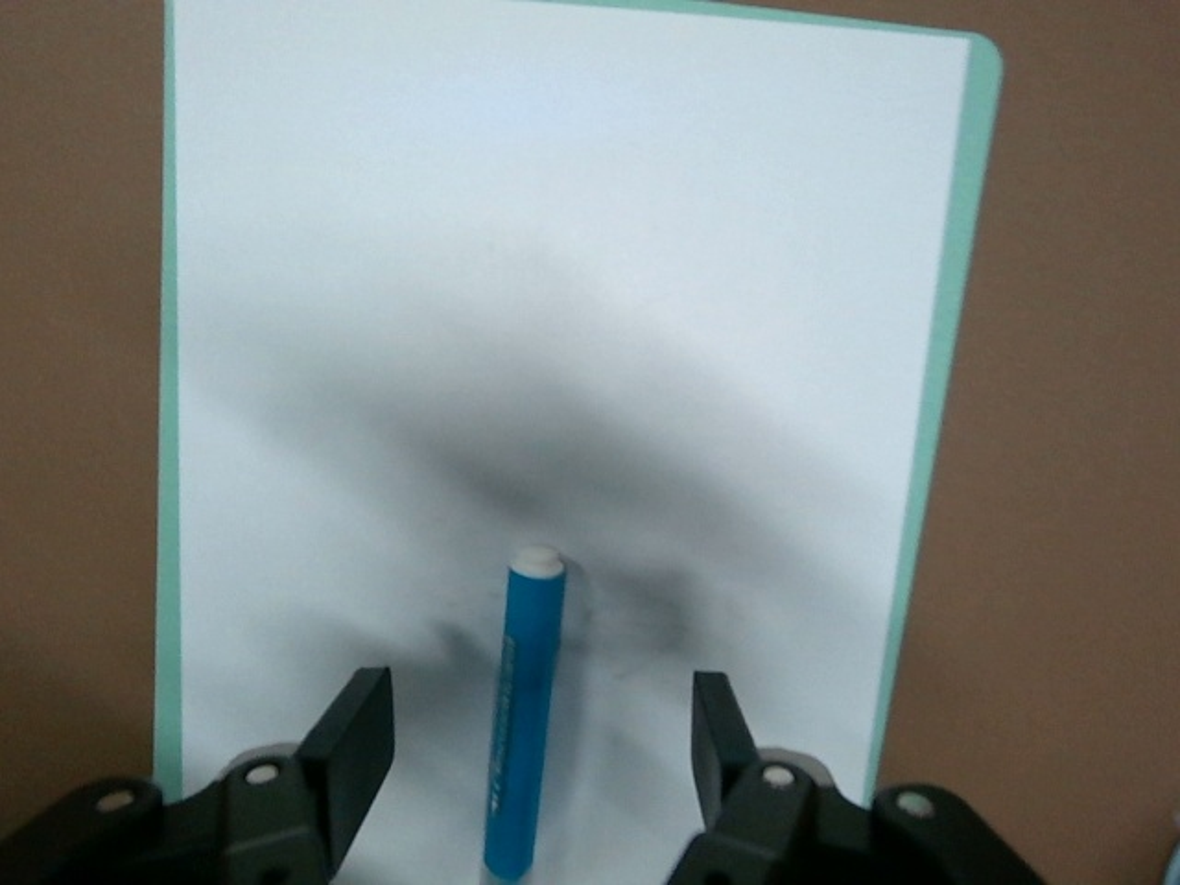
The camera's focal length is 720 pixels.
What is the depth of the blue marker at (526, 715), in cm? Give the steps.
Actual size ≈ 1.5 cm
Opposite edges: (494, 712), (545, 718)
Apparent size = √((545 − 494)² + (718 − 712)²) = 51 px
Distance from the camera = focal length × actual size / apparent size = 720 × 1.5 / 51 = 21.2 cm
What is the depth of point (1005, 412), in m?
0.204
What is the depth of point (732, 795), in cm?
10.8
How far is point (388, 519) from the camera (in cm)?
20.7
